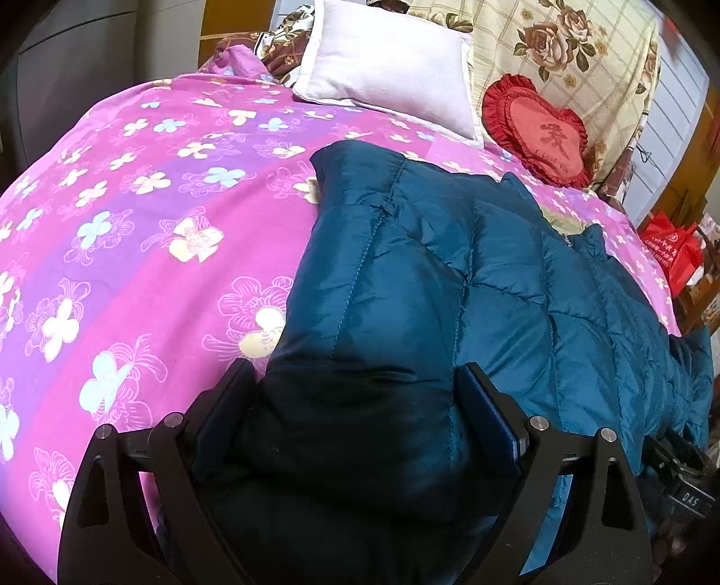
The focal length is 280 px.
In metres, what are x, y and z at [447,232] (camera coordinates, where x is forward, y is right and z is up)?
(0.135, 0.046, 0.032)

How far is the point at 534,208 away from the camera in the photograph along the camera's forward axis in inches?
9.52

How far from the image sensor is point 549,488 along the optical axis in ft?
0.14

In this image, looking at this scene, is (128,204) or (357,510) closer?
(357,510)

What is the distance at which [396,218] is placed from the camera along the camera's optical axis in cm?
12.1

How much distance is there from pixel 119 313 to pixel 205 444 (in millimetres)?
103

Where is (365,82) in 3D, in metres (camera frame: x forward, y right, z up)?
(0.407, 0.016, 0.396)

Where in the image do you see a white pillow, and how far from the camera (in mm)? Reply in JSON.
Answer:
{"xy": [387, 63], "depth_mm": 403}

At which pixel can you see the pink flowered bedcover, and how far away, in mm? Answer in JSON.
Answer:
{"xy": [135, 225], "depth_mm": 150}

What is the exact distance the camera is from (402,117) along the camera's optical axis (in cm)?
45.3

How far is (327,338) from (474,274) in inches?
3.32

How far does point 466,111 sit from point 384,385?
624 millimetres

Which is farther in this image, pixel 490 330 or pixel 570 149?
pixel 570 149

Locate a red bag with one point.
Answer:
(675, 252)

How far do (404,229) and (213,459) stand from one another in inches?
4.57

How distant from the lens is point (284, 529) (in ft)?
0.21

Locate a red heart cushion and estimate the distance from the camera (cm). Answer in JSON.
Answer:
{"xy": [540, 135], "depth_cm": 58.0}

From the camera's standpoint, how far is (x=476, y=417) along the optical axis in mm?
86

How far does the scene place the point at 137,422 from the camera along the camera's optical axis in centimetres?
8.3

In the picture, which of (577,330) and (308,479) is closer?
(308,479)

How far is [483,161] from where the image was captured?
412mm
